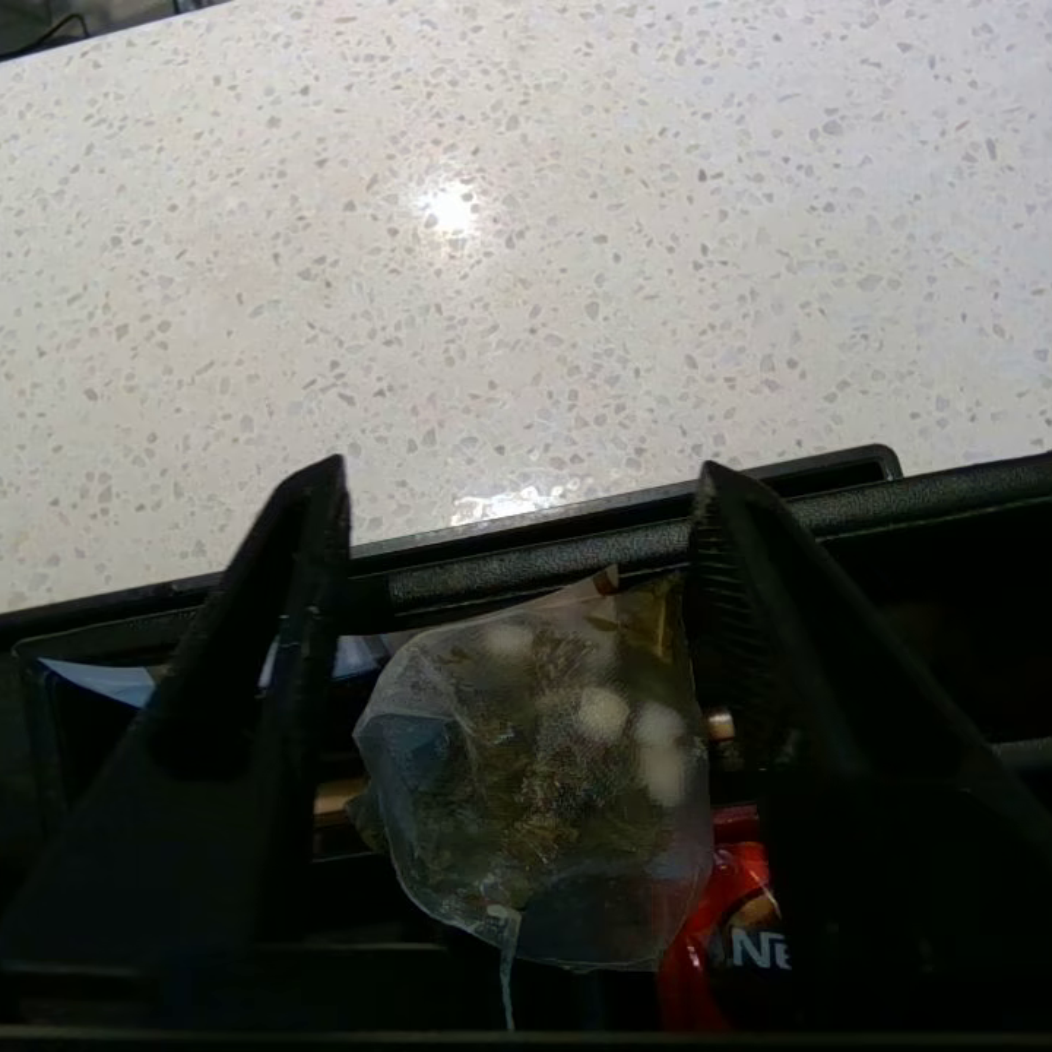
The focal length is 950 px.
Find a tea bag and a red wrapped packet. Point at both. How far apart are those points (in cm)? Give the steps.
Tea bag: at (536, 775), depth ≈ 12.2 cm
Red wrapped packet: at (726, 934), depth ≈ 16.8 cm
Difference in the image plane ≈ 5.5 cm
Depth difference = 16.8 - 12.2 = 4.6 cm
Distance = √(difference in the image plane² + depth difference²) = √(5.5² + 4.6²) = 7.2 cm
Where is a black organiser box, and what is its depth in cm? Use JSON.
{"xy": [967, 490], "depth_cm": 13.1}
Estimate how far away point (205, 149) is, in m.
0.287
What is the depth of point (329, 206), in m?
0.277
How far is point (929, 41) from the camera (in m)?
0.264
